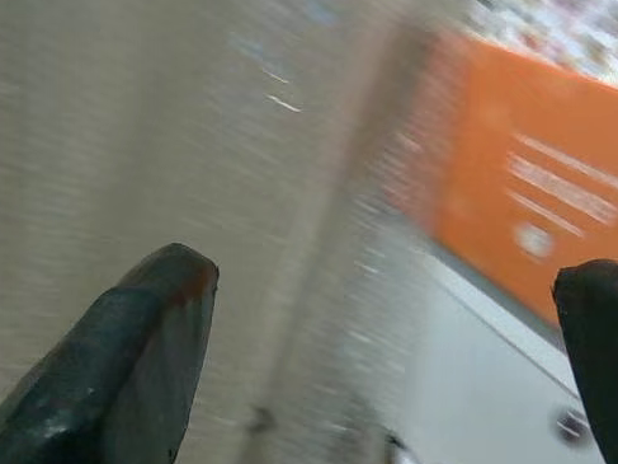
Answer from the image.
Measure how much further back the point at column 470, row 126 is relative to the orange box seen at column 598, row 192. Something like 2.1 inches.
Measure how much further back the point at column 433, row 179 is relative to the point at column 566, row 318. Something like 9.7 inches.
Measure how much further back the point at column 465, row 331 is relative to the point at column 542, row 156. Something like 2.3 inches.
Which of the point at column 190, row 390 or the point at column 369, row 243 is the shorter distance from the camera? The point at column 190, row 390 is the nearer one.
Now find how far the point at column 470, row 126 is from the orange box seen at column 598, row 192. Around 3.5 inches, point to point.
Kindly provide the distance between the point at column 190, row 390 and the point at column 369, row 243. Straight line: 11.0 inches.
Judging from the image, how far is the point at column 433, row 179 from the point at column 566, row 318? 10.0 inches
